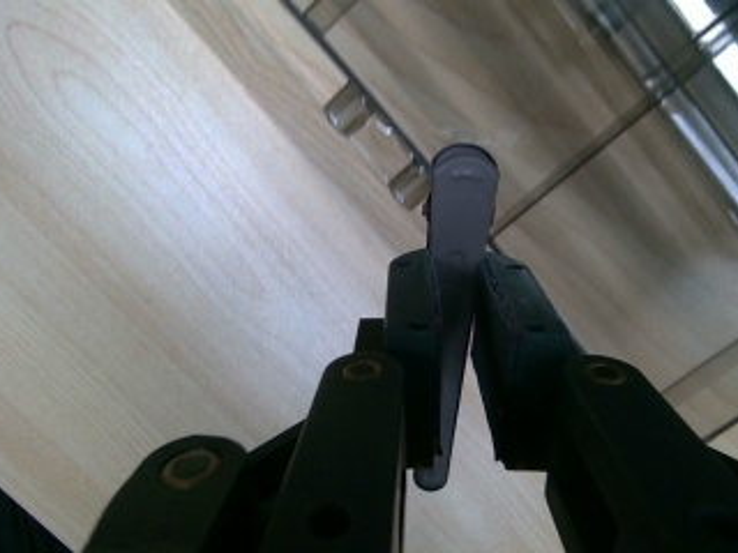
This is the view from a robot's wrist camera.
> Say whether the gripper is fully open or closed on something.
Closed on something
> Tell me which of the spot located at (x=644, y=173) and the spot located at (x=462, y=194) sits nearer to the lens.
spot located at (x=462, y=194)
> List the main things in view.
Black gripper, slim dark grey object, clear see-through item, light wood-grain surface
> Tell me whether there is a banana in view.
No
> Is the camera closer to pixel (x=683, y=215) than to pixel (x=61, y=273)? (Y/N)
Y.
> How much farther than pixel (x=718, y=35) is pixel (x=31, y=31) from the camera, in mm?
26
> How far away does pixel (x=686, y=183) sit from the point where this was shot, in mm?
164
